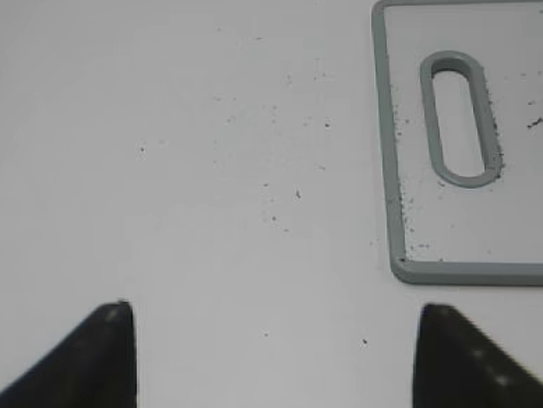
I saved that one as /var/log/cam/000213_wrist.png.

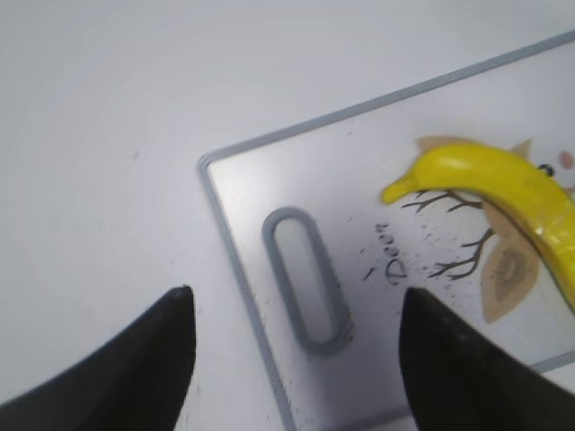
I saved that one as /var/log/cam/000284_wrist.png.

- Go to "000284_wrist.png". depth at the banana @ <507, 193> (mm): 301
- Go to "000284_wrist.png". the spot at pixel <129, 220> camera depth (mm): 329
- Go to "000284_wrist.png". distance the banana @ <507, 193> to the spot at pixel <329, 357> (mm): 167
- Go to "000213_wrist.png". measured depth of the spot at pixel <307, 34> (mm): 487
